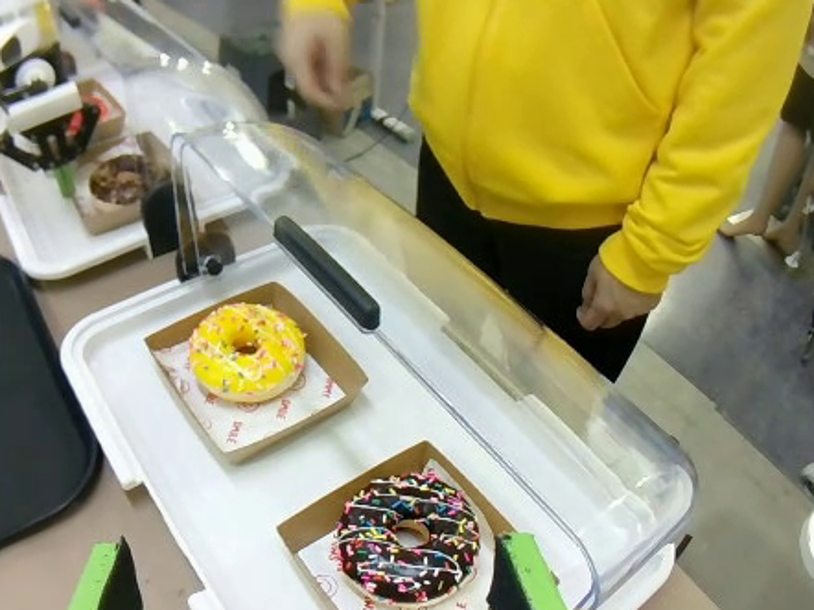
Let's figure out how wide the donut located at (395, 572) is.
[a] 18.9 cm
[b] 9.2 cm
[b] 9.2 cm
What distance is there between the white tray located at (221, 511) and the donut located at (395, 572)?
[a] 7.9 cm
[b] 13.6 cm
[b] 13.6 cm
How far away does the white tray located at (221, 511) sit from the point where this was shot?
[a] 5.2 cm
[b] 10.8 cm
[c] 22.3 cm
[d] 46.0 cm
[d] 46.0 cm
